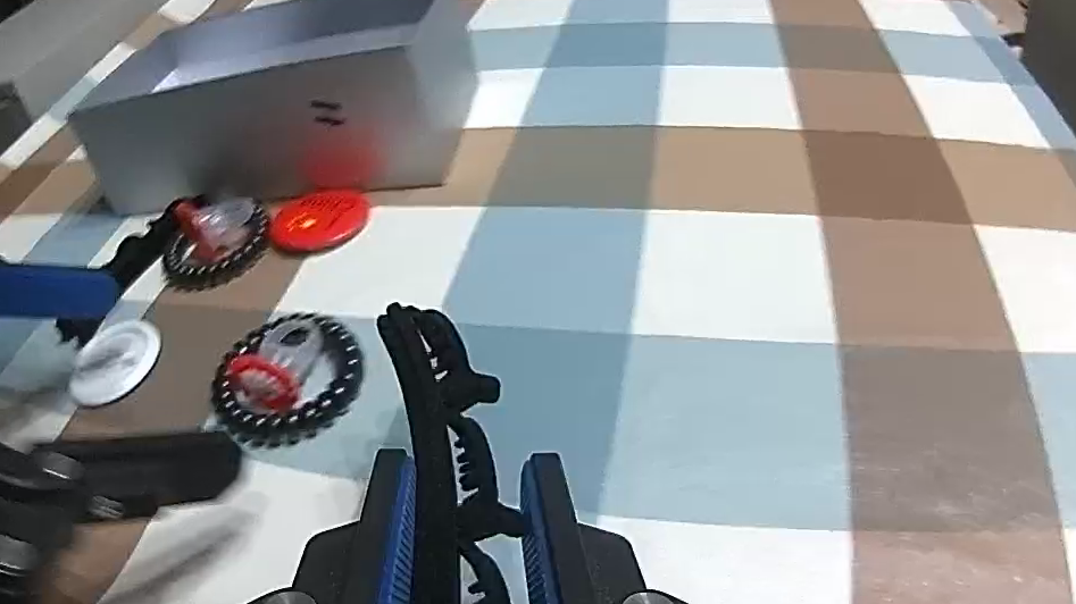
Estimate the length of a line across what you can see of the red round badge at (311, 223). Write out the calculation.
Physical size: about 4.1 cm
Edge pixels: (271, 235), (369, 207)
Size in pixels = sqrt((369 - 271)^2 + (235 - 207)^2) = 102 px
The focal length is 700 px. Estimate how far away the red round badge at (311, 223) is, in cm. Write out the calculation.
Depth = focal length * physical size / size in pixels = 700 * 4.1 / 102 = 28.1 cm
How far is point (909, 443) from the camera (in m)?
0.157
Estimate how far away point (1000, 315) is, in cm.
17.8
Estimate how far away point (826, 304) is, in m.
0.199
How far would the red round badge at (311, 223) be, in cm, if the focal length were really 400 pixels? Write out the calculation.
Depth = focal length * physical size / size in pixels = 400 * 4.1 / 102 = 16.1 cm
